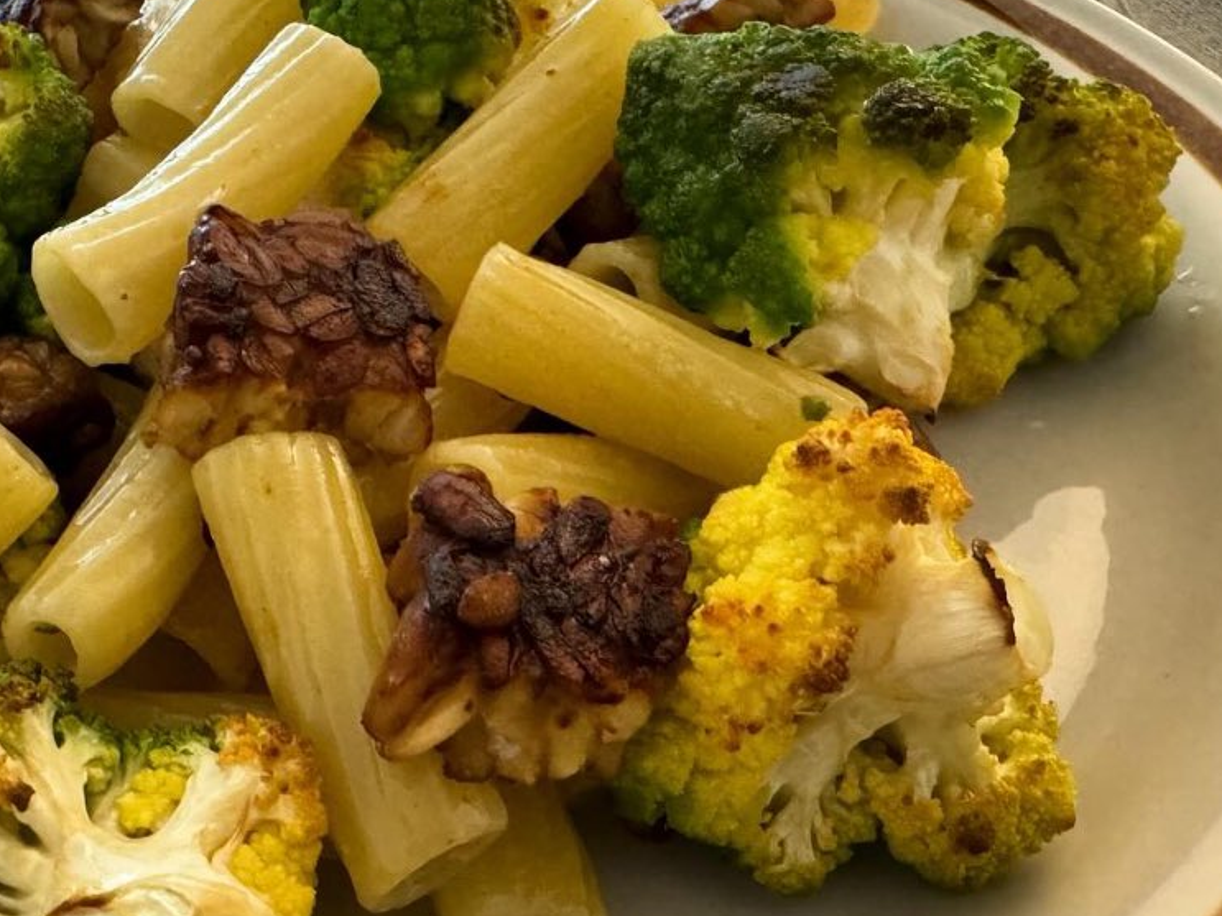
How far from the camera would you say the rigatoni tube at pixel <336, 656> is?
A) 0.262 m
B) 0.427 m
A)
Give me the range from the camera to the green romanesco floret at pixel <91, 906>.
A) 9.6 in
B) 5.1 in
A)
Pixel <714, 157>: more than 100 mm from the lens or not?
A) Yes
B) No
A)
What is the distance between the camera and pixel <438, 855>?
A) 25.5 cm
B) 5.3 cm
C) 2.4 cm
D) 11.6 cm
A)
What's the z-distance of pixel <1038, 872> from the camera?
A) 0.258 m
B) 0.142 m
A)
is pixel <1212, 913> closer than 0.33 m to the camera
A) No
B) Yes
B)
